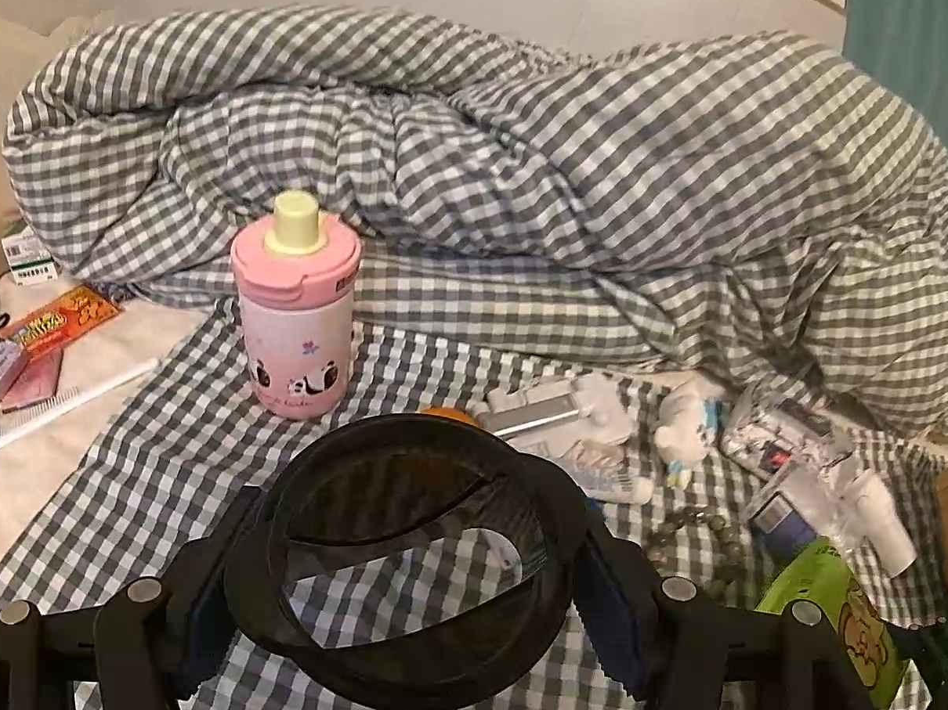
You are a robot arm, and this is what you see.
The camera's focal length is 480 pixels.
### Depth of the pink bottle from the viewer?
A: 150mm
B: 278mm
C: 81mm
B

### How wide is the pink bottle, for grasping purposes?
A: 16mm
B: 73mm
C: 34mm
B

